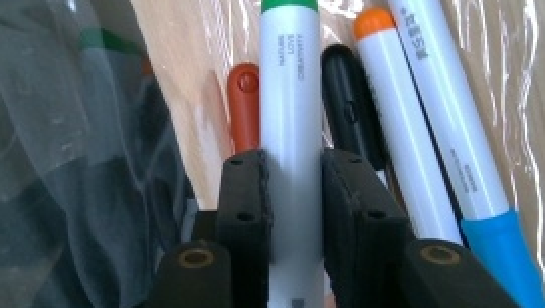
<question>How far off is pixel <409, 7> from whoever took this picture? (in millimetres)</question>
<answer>Along the camera's viewing axis, pixel <409, 7> is 144mm out.</answer>
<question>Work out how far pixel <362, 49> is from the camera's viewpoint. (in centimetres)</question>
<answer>The z-distance from the camera to pixel <362, 49> is 15.4cm.</answer>
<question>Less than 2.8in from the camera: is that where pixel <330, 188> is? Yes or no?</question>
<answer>no</answer>
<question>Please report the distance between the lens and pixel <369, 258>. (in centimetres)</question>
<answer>Measured from the camera, pixel <369, 258> is 7.8cm away.</answer>
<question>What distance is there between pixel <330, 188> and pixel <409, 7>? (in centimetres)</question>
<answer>A straight line from pixel <330, 188> to pixel <409, 7> would be 8.0cm long.</answer>
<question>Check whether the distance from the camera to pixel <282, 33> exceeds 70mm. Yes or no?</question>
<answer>yes</answer>
